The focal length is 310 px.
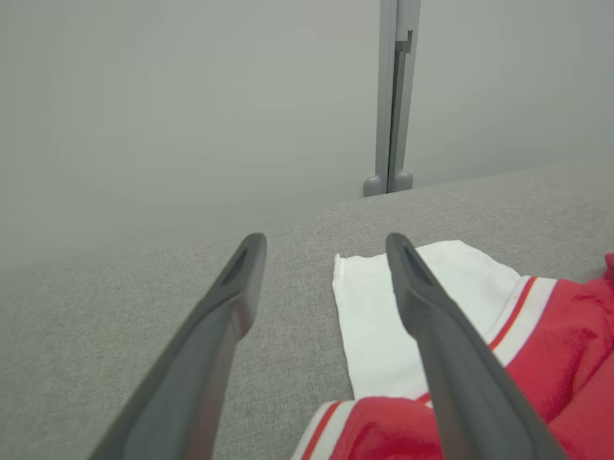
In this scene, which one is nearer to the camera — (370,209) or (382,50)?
(370,209)

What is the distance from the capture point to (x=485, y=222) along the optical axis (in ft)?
0.90

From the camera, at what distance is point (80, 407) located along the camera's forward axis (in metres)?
0.18

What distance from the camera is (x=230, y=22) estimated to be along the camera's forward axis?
0.45 m

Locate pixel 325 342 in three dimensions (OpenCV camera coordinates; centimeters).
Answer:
(1.2, 6.8, 19.2)

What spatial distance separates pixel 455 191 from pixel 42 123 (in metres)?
0.60

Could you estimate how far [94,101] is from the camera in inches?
19.11

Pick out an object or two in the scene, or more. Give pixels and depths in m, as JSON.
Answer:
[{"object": "pale wall", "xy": [119, 96], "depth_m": 0.487}]

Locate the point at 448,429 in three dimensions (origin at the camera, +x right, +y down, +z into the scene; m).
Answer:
(0.027, 0.039, 0.059)

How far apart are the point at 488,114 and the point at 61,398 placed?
735 millimetres

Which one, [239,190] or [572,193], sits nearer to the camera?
[572,193]

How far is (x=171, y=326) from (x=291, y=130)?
421 millimetres

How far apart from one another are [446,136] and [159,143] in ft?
1.76

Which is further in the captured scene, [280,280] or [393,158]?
[393,158]

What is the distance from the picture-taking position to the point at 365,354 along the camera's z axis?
178mm

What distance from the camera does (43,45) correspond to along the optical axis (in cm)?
43.4

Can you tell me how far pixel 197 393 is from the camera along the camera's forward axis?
0.207 feet

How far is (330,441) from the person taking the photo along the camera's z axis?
5.66 inches
